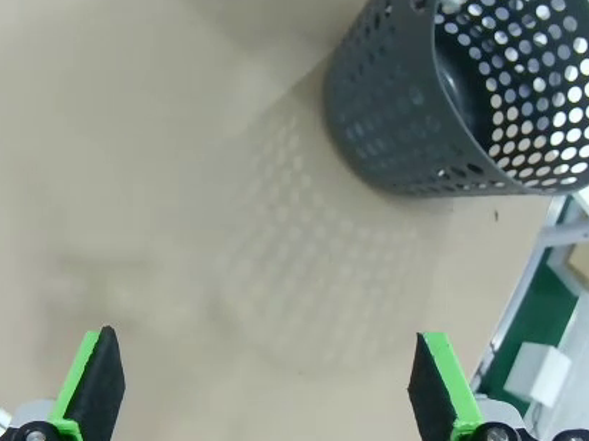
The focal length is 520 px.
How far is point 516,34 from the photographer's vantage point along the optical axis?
0.474 m

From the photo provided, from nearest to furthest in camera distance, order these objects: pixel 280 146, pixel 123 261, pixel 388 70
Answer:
pixel 388 70 → pixel 123 261 → pixel 280 146

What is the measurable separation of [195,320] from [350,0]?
37.8 centimetres

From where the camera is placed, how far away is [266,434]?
0.454m

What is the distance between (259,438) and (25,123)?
0.355m

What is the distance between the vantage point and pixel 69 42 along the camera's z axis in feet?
1.382

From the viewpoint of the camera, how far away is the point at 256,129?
0.480 m

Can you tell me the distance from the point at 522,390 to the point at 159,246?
1273mm

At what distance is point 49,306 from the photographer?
0.396 meters

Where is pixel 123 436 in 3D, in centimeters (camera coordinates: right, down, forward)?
(-14.7, 19.0, 40.7)

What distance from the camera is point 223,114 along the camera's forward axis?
0.469m

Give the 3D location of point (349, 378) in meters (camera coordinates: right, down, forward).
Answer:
(0.055, 0.156, 0.490)

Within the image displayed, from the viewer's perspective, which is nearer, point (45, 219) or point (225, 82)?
point (45, 219)

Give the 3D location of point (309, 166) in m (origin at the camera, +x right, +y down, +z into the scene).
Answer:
(0.015, -0.052, 0.496)

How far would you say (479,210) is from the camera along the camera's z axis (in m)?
0.570

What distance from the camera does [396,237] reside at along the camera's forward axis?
52.4cm

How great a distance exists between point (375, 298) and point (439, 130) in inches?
8.59

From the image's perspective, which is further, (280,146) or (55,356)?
(280,146)

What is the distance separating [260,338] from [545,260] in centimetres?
146.4

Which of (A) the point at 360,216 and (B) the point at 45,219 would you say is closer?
(B) the point at 45,219

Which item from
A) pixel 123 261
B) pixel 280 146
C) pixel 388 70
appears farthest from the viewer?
pixel 280 146

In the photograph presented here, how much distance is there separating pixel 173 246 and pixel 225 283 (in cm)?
5.6

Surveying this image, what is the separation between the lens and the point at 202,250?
1.474 feet
